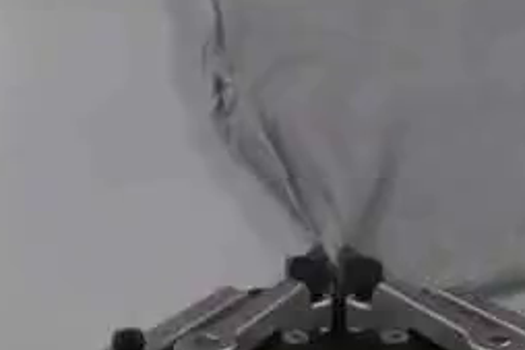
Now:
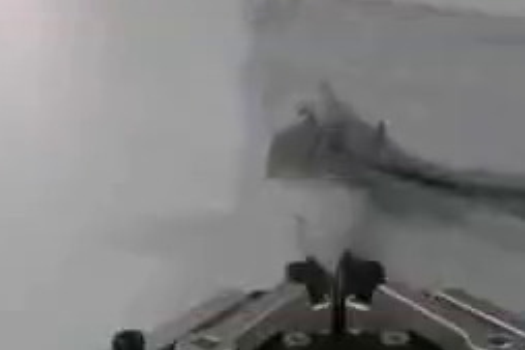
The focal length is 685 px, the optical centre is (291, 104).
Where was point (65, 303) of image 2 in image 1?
out of view
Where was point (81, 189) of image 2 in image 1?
out of view
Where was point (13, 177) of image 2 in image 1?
out of view
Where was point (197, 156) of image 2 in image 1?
out of view
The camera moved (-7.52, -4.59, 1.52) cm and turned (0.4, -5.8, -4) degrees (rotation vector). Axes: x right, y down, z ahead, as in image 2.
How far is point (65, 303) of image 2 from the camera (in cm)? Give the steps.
In image 1: out of view, so can't triangulate
Estimated depth ~ 24.5 cm
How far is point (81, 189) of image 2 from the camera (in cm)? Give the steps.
In image 1: out of view, so can't triangulate
Estimated depth ~ 29.8 cm
